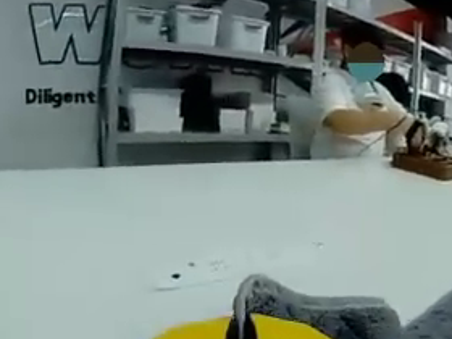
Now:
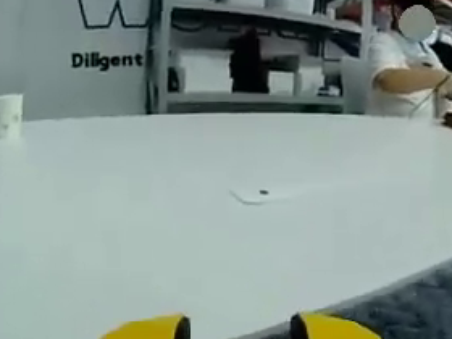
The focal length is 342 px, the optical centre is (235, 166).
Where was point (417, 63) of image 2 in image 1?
[367, 103]
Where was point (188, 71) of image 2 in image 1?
[138, 111]
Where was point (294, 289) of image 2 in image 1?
out of view
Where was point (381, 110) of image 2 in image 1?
[331, 151]
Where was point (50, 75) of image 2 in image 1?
[4, 110]
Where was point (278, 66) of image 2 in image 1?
[229, 104]
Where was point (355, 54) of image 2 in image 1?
[307, 89]
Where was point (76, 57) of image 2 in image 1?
[30, 93]
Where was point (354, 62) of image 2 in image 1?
[303, 102]
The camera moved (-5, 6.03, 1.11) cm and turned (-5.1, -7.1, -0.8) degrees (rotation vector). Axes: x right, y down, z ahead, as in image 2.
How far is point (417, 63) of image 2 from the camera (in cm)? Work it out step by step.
Match in image 1: (367, 103)
Lens distortion: too large to triangulate
Depth ≈ 136.8 cm
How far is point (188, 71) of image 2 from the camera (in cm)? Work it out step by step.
Match in image 1: (138, 111)
Lens distortion: small
Corrected for the turn = (138, 111) rotated by (5.1, 7.1, 0.8) degrees = (182, 80)
Disparity in y = 80 − 71 = 9 px, too small to triangulate
Depth ≈ 213.2 cm
